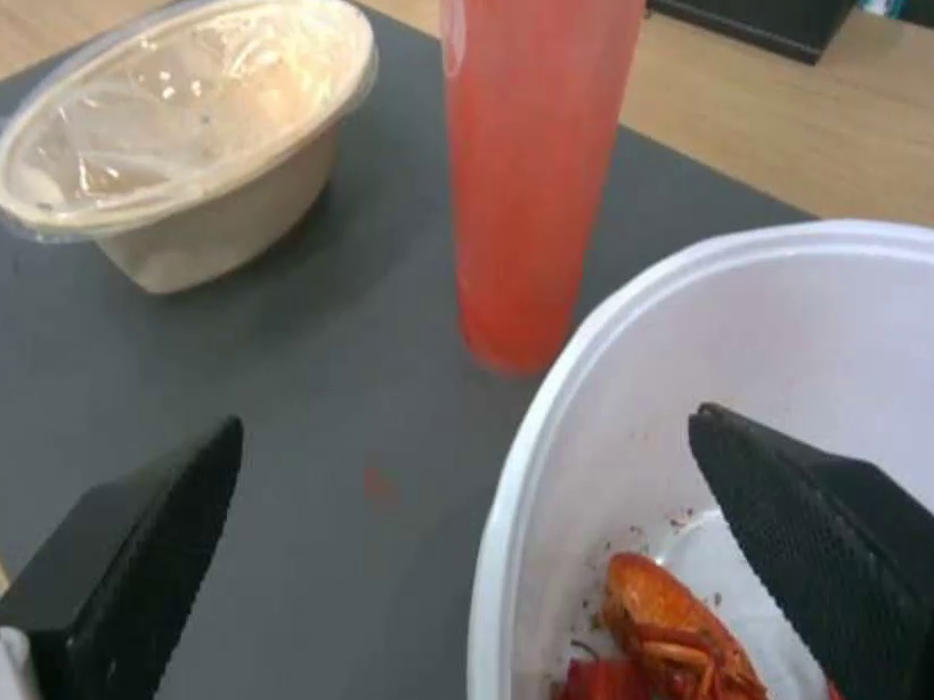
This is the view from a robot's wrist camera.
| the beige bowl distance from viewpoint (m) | 0.342 |
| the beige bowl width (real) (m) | 0.197 |
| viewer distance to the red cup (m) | 0.199 |
